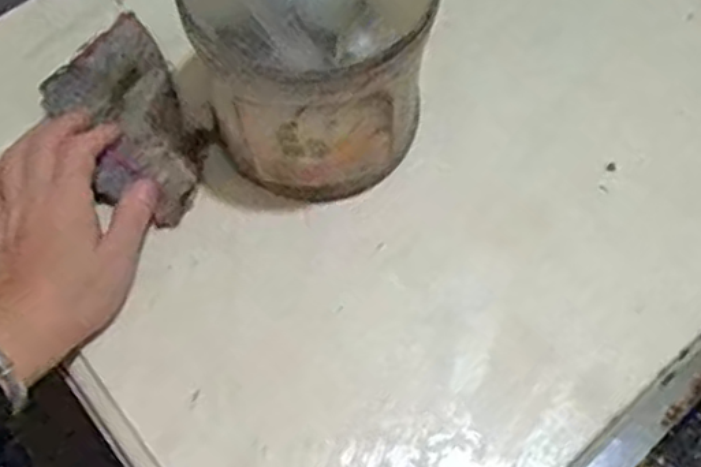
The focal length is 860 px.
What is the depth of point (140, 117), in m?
0.529
